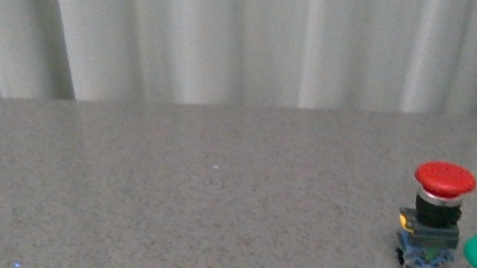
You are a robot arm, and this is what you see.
Please say whether the red button is too wide for gripper fingers that open to 0.7 in.
yep

If we moved the red button instead of the camera, which way sideways would it need to go to be horizontally centred in the photo?
left

